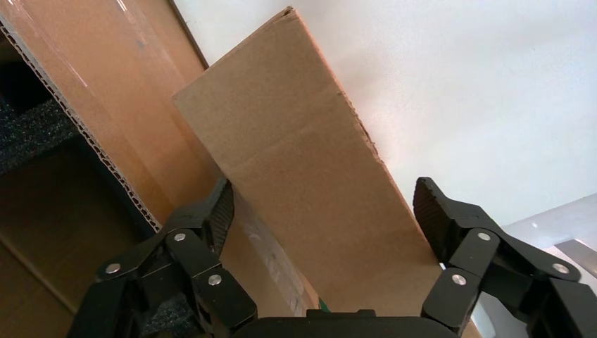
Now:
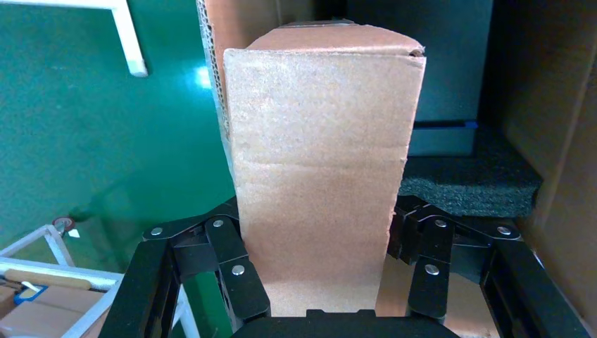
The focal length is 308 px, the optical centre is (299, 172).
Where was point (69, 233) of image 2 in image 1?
out of view
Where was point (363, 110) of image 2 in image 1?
moved
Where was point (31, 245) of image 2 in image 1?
out of view
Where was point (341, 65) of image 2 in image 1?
moved
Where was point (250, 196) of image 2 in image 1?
moved
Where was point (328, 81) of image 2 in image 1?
moved
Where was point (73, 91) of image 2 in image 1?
out of view
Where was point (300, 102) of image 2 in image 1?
moved
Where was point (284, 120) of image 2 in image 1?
moved
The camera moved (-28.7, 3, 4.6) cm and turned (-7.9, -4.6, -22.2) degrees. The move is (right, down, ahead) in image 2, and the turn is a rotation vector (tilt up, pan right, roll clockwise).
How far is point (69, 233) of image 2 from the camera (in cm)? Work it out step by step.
In image 1: out of view, so can't triangulate
Estimated depth ≈ 166.4 cm
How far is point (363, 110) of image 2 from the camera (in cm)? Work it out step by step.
In image 1: it moved, so can't triangulate
Estimated depth ≈ 9.2 cm
